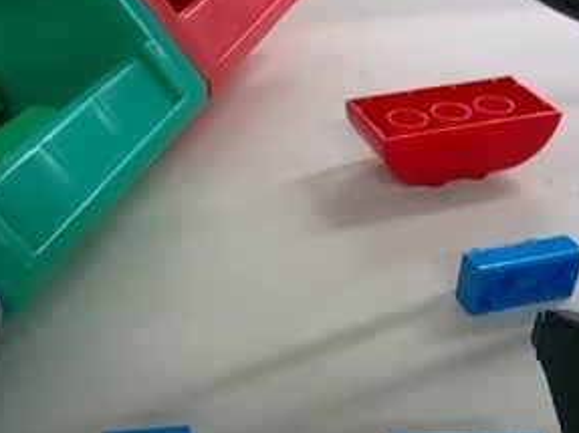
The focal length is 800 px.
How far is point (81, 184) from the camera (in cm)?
21.2
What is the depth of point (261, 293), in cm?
22.4
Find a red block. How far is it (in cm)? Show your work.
Location: (452, 127)
Edge pixels: (370, 145), (560, 119)
Size in the image = sqrt((560 - 370)^2 + (145 - 119)^2) = 192 px
Physical size ≈ 6.1 cm
Depth = focal length * physical size / size in the image = 800 * 6.1 / 192 = 25.4 cm
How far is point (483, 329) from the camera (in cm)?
21.0
